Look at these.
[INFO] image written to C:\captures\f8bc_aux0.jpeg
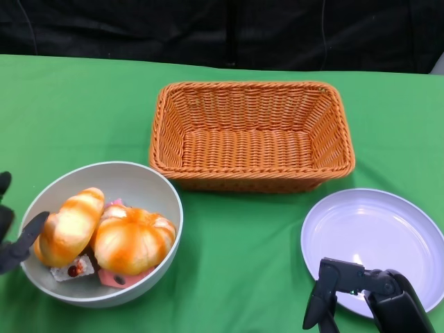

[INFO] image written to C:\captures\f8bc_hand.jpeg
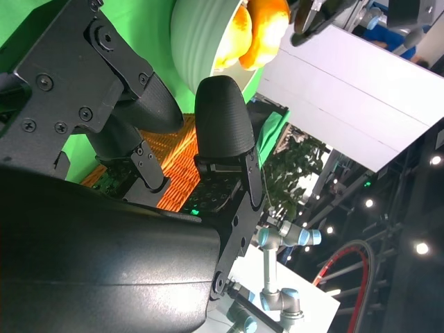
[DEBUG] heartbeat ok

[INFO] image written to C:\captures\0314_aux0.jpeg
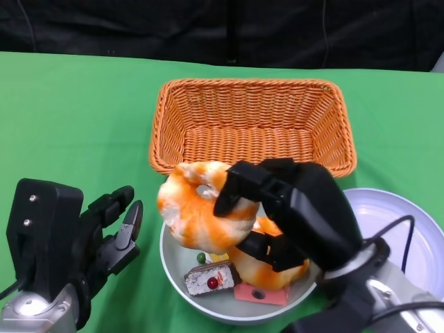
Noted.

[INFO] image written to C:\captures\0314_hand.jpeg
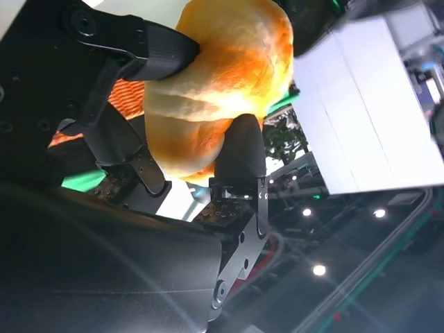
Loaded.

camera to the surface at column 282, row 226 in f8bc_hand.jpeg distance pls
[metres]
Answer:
about 1.24 m
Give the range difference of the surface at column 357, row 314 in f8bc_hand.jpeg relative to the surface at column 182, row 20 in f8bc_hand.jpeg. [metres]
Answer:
about 3.43 m
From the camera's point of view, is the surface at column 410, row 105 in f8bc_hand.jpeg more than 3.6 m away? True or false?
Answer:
false
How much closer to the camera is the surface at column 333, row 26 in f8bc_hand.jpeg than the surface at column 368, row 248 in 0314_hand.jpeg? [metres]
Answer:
1.41 m
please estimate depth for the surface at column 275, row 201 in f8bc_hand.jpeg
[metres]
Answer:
about 4.41 m
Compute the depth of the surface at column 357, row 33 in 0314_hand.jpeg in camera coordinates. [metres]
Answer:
about 2.16 m
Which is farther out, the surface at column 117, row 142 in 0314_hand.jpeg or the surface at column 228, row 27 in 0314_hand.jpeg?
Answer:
the surface at column 117, row 142 in 0314_hand.jpeg
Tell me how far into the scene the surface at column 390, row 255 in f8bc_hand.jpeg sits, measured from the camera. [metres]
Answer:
about 4.00 m
